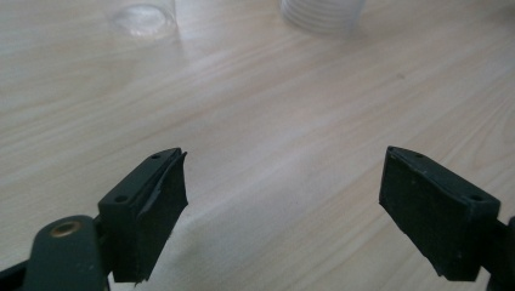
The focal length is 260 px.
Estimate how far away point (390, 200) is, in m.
0.09
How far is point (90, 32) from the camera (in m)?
0.19
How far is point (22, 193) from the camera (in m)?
0.12
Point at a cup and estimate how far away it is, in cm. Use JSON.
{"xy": [324, 16], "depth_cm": 20.5}
